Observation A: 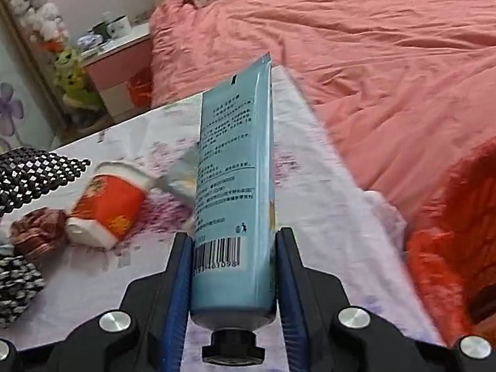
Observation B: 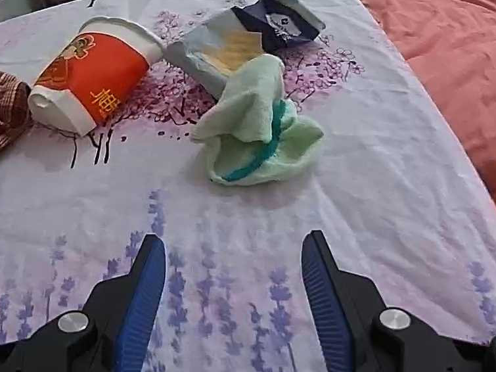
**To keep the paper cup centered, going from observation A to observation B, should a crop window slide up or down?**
up

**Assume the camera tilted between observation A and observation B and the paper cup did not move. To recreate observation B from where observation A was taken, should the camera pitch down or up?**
down

